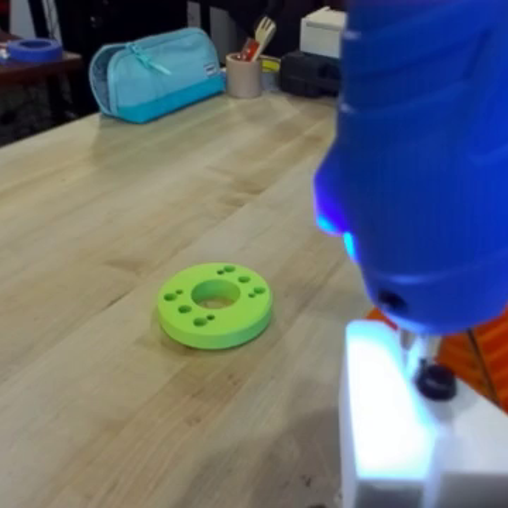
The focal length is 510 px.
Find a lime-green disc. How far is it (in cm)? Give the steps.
Location: (216, 295)
Edges: (157, 306), (271, 306)
Size in the image = 271 - 157 = 114 px
Actual size: about 8.7 cm
Depth = focal length * actual size / size in the image = 510 * 8.7 / 114 = 38.9 cm
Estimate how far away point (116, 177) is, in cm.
59.2
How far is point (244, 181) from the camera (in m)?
0.606
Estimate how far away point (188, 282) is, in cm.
41.3
